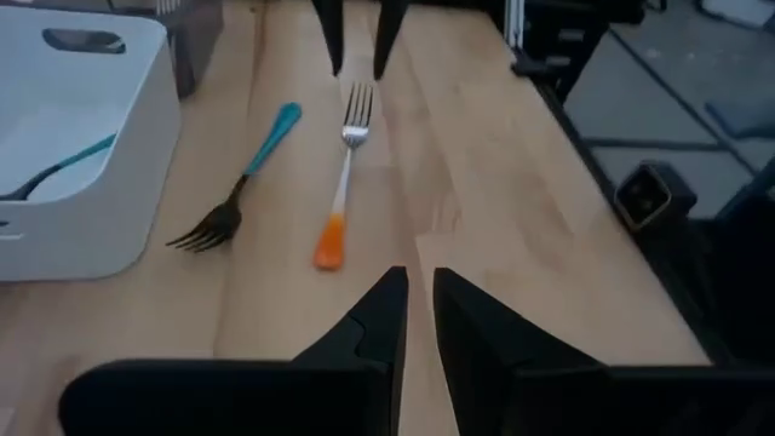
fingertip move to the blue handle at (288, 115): left by 11.0 cm, up by 2.3 cm, forward by 29.5 cm
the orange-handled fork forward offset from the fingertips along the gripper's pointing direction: 16.5 cm
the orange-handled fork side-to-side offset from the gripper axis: left by 5.5 cm
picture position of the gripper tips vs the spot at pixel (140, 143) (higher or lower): lower
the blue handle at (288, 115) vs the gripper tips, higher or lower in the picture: higher
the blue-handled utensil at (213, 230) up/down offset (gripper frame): down by 4.7 cm
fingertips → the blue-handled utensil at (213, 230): 22.3 cm
